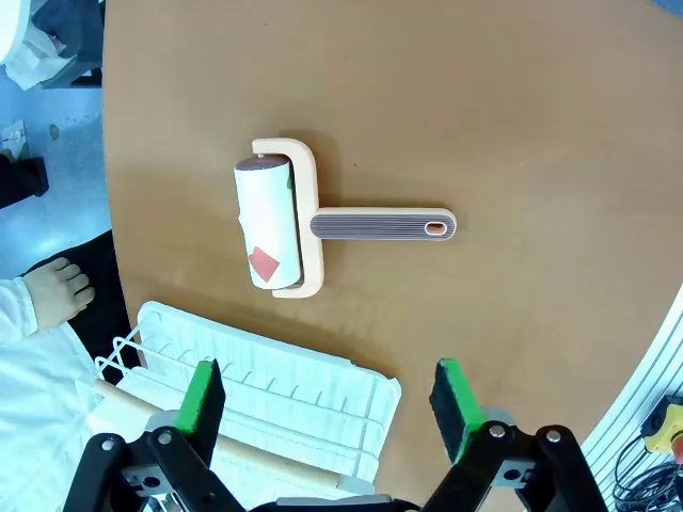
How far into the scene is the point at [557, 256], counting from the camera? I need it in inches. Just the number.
11.6

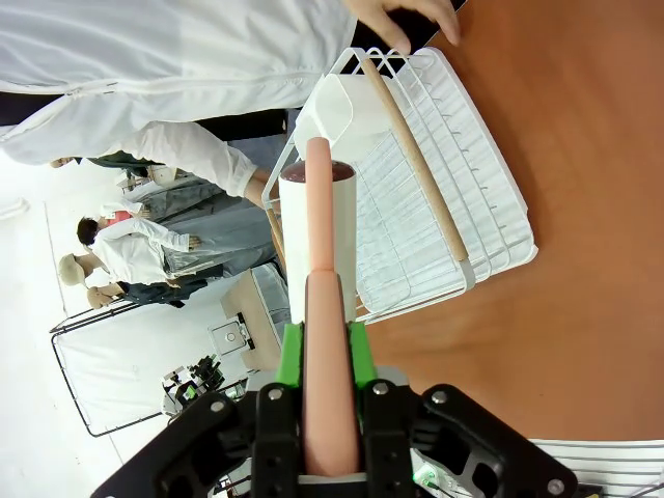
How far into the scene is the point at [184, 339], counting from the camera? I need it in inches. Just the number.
120.0

